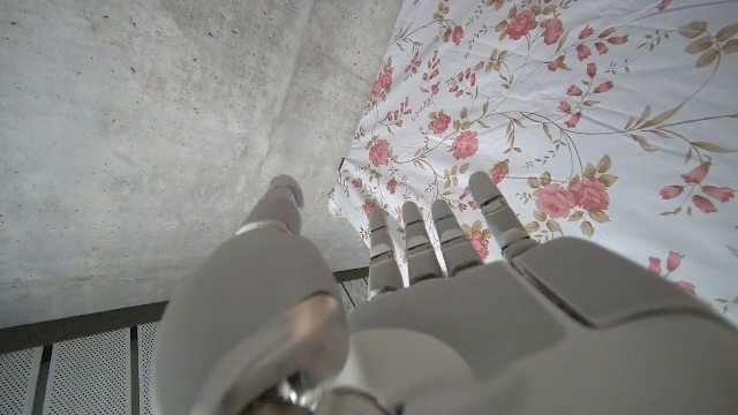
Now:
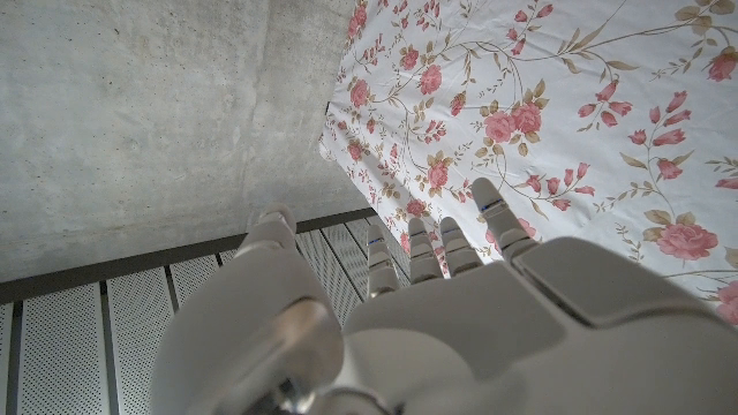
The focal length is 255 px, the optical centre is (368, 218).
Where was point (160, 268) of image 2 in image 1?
[126, 329]
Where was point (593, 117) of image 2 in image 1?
[681, 200]
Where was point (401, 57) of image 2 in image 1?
[430, 120]
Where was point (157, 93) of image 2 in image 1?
[163, 135]
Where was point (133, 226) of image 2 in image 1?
[103, 277]
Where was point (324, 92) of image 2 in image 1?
[337, 148]
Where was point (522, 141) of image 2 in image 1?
[586, 219]
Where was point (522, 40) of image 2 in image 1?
[578, 114]
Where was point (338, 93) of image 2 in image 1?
[355, 151]
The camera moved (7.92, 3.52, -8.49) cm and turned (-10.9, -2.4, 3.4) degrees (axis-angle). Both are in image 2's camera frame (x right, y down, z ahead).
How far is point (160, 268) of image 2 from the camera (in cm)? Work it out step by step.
Same point in image 1: (126, 329)
Lens distortion: small, but non-square pixels can throw off triangulation
Estimated depth ≈ 103.9 cm
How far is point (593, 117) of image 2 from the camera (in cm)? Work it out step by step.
Same point in image 1: (681, 200)
Lens distortion: small
Without the rotation = (681, 200) rotated by (10.9, 2.4, -3.4) degrees = (720, 126)
Shift in x = 720 - 593 = 127 px
Pixels from centre = 720 - 368 = 352 px
Depth = (focal length × move right - pixels from centre × move ahead) / shift = (255 × 7.92 - 352 × (-8.49)) / 127 = (2019.6 - (-2988.48)) / 127 = 5008.08 / 127 = 39.4 cm
